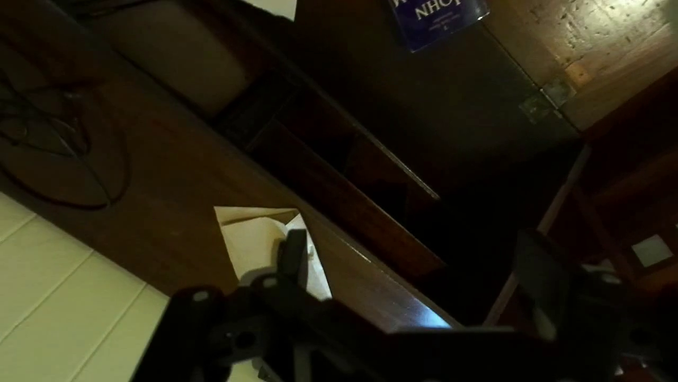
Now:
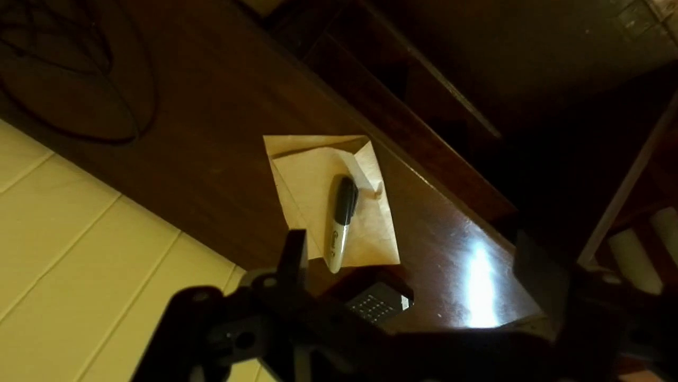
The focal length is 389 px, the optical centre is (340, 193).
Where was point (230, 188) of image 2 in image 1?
[188, 247]
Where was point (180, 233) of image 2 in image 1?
[145, 285]
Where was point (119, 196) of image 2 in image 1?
[92, 252]
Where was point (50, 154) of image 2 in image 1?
[32, 216]
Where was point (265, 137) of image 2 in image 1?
[215, 207]
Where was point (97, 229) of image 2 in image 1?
[70, 282]
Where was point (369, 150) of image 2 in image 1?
[300, 220]
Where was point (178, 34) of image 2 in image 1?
[144, 129]
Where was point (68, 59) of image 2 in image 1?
[54, 143]
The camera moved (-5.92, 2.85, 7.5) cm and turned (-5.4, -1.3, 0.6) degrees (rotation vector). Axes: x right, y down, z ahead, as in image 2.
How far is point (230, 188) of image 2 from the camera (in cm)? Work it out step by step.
In image 1: (188, 247)
Lens distortion: small
Without the rotation = (188, 247) rotated by (5.4, 1.3, -0.6) degrees = (200, 211)
Disparity in x = 200 − 230 = -30 px
Pixels from centre = 200 − 340 = -140 px
Depth = (focal length × move right − pixels from centre × move ahead) ÷ disparity = (389 × (-5.92) − (-140) × 7.5) ÷ (-30) = (-2302.88 − (-1050)) ÷ (-30) = -1252.88 ÷ (-30) = 41.8 cm
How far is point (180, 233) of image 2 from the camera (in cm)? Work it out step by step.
In image 1: (145, 285)
Lens distortion: small
Without the rotation = (145, 285) rotated by (5.4, 1.3, -0.6) degrees = (160, 248)
Disparity in x = 160 − 180 = -20 px
Pixels from centre = 160 − 340 = -180 px
Depth = (focal length × move right − pixels from centre × move ahead) ÷ disparity = (389 × (-5.92) − (-180) × 7.5) ÷ (-20) = (-2302.88 − (-1350)) ÷ (-20) = -952.88 ÷ (-20) = 47.6 cm
